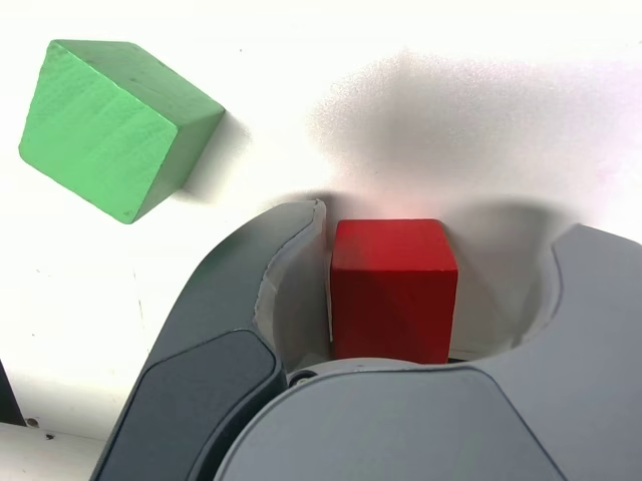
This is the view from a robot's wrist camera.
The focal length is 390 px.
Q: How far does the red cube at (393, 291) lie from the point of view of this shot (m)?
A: 0.121 m.
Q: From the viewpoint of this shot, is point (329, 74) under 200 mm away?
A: Yes.
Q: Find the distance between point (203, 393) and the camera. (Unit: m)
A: 0.065 m.
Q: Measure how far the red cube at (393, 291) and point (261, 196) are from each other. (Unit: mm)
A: 69 mm.
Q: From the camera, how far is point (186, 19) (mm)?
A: 134 mm.
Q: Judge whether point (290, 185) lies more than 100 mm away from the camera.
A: Yes.
